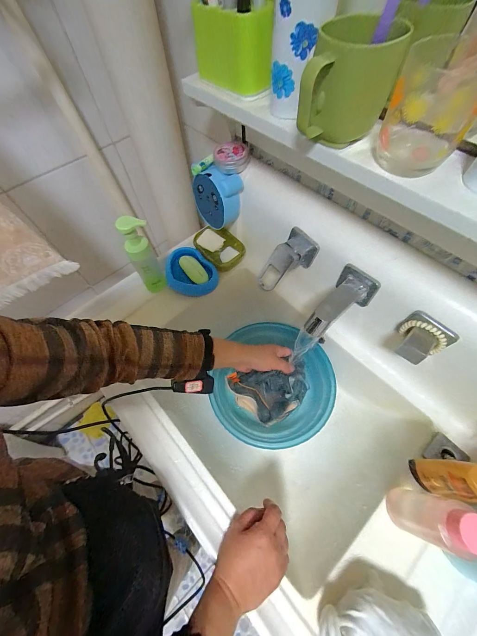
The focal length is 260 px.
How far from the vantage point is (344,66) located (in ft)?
0.755

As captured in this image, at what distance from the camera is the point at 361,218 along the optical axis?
422 millimetres

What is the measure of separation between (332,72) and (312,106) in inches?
1.17

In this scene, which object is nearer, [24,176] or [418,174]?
[418,174]

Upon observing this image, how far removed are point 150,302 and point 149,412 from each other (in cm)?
24.6

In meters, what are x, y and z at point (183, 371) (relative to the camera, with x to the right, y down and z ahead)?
(-0.085, 0.081, 0.395)

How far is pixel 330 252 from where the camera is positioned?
49.1 cm

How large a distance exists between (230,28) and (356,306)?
0.429 meters

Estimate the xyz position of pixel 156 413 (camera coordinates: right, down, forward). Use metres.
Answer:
(-0.145, 0.168, 0.455)

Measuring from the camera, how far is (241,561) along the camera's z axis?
1.052ft

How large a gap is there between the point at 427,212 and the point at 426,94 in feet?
0.359

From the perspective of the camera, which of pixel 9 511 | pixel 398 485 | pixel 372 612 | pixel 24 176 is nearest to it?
pixel 9 511

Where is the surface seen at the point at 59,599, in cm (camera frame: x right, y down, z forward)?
(-16.5, 26.0, 23.8)

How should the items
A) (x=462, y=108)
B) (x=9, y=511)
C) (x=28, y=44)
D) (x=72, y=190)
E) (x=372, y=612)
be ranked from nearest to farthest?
1. (x=9, y=511)
2. (x=462, y=108)
3. (x=372, y=612)
4. (x=28, y=44)
5. (x=72, y=190)

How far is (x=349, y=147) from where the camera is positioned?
0.960 ft

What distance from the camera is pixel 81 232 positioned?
66.7cm

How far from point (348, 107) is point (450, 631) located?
2.009 feet

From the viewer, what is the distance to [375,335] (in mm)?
472

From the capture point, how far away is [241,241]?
620mm

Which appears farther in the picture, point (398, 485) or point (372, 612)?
point (398, 485)

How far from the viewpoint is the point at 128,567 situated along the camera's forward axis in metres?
0.315

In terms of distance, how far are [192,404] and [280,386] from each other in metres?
0.187

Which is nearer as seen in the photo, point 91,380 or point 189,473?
point 91,380
